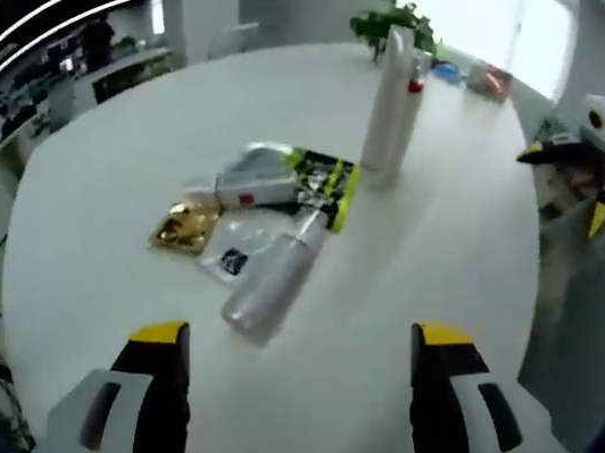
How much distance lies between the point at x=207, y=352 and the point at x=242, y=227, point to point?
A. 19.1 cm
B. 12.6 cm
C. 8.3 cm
B
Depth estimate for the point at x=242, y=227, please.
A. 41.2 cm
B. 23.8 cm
B
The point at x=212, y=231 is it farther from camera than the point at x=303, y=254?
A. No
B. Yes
B
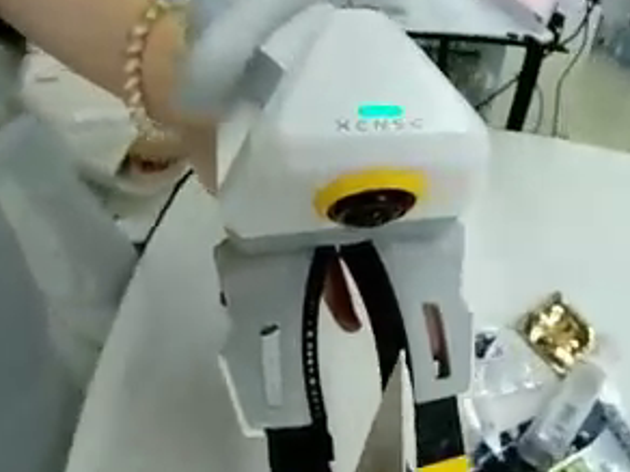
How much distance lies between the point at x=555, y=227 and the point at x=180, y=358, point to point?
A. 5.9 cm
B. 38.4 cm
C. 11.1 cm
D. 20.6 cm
B
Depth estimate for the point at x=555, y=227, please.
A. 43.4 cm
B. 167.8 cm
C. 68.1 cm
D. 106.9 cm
A
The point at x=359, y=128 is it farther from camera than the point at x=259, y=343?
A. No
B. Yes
A
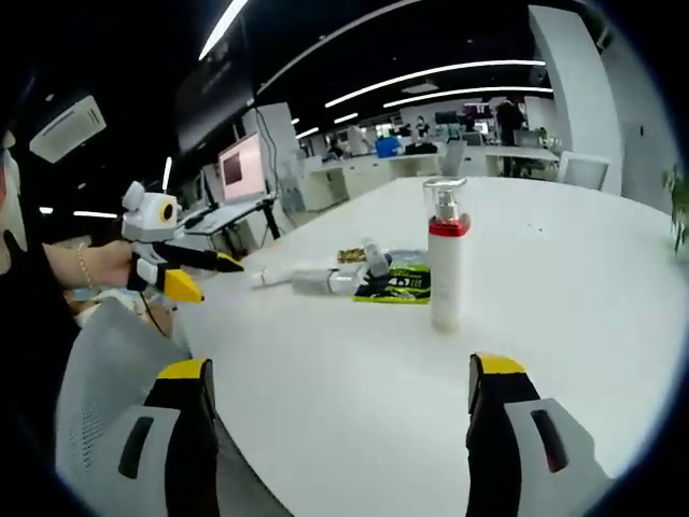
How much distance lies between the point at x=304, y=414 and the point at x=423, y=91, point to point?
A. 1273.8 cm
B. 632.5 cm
B
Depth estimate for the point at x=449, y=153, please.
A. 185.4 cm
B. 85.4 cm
A
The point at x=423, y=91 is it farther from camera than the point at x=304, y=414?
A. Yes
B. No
A
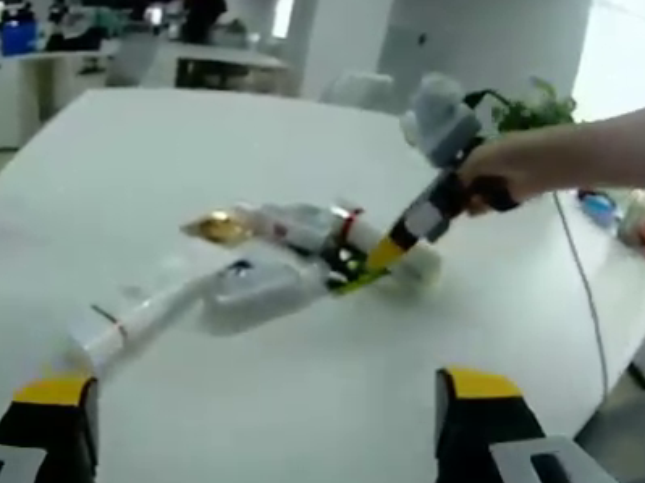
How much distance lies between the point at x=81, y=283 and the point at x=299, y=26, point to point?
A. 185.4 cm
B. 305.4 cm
B
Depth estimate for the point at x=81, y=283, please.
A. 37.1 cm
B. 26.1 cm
B
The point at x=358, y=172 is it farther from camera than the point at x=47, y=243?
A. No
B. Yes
B
